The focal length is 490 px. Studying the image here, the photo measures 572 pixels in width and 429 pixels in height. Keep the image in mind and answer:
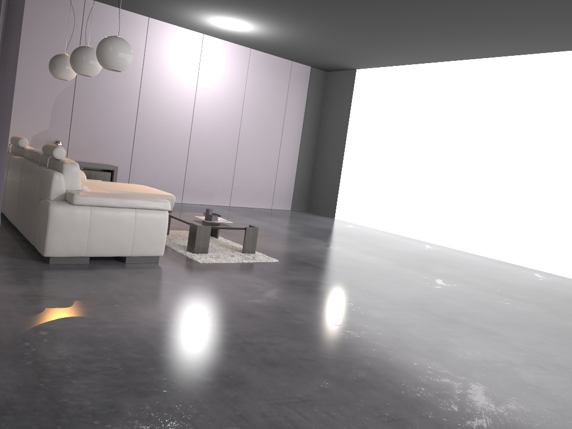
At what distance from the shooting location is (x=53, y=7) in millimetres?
7172

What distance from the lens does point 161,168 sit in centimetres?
849

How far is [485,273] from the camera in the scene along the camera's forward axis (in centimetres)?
587

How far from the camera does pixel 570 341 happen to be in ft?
11.6

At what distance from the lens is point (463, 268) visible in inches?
238

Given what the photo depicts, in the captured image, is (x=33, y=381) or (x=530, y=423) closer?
(x=33, y=381)

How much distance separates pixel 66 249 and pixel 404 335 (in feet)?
8.09

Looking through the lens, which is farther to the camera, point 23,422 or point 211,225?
point 211,225

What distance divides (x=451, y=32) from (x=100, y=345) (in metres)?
5.96

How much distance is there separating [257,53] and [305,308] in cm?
689

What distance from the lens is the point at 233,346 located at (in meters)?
2.55

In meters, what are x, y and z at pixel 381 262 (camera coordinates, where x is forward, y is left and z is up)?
(5.64, -1.09, -0.83)

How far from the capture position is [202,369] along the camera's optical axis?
2236 mm

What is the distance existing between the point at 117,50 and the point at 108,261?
1753 mm

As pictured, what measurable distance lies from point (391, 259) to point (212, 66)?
491 cm

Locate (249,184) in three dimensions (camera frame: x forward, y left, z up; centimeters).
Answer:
(965, 70, 12)

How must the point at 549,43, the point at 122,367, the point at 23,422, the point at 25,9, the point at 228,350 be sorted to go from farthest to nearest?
the point at 25,9 → the point at 549,43 → the point at 228,350 → the point at 122,367 → the point at 23,422

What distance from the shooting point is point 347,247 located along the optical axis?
6392 mm

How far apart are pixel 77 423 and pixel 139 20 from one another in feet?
24.2

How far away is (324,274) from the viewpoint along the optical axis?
4588 mm

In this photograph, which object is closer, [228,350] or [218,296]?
[228,350]

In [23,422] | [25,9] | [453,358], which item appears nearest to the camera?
[23,422]

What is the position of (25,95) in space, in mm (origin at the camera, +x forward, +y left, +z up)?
(7095, 3737, 1360)
